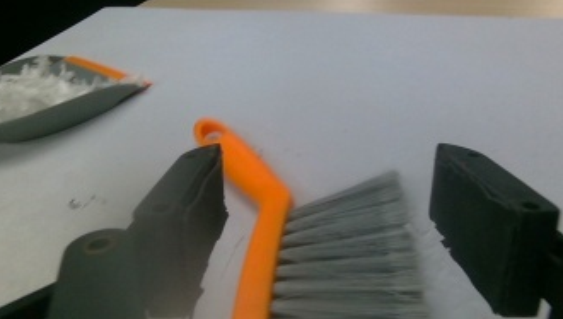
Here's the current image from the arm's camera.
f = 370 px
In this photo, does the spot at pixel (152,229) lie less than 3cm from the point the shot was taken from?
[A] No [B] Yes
[A]
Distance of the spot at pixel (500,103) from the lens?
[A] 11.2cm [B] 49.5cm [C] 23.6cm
[C]
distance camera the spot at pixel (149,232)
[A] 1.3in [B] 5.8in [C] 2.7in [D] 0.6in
[C]
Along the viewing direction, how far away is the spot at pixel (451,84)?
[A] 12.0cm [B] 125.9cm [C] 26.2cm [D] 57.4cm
[C]
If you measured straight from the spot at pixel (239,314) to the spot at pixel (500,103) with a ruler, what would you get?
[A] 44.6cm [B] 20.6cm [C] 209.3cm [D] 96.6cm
[B]
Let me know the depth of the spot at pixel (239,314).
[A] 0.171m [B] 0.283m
[A]
